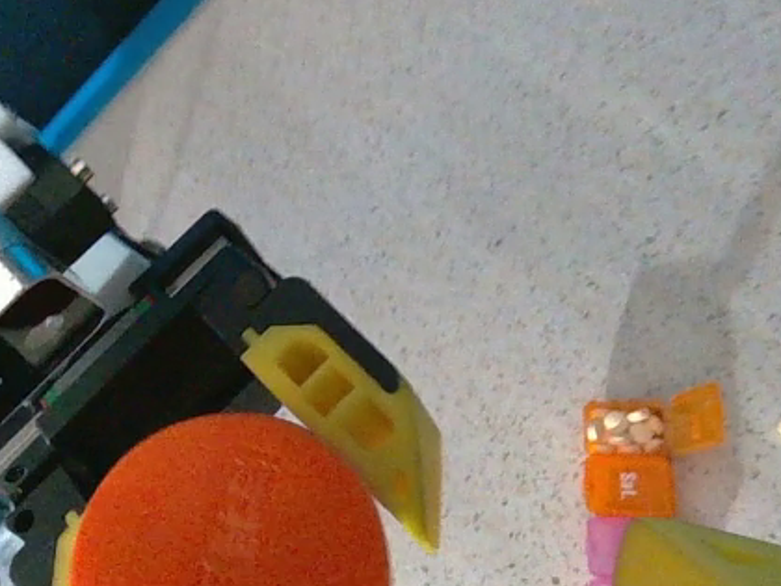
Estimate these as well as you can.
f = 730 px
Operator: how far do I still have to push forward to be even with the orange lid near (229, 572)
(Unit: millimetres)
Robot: 10 millimetres.
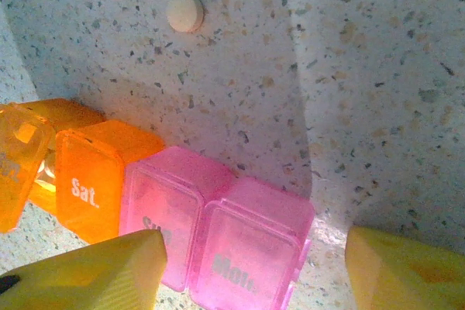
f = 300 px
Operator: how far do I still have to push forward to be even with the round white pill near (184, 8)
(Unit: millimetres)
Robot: 30 millimetres.
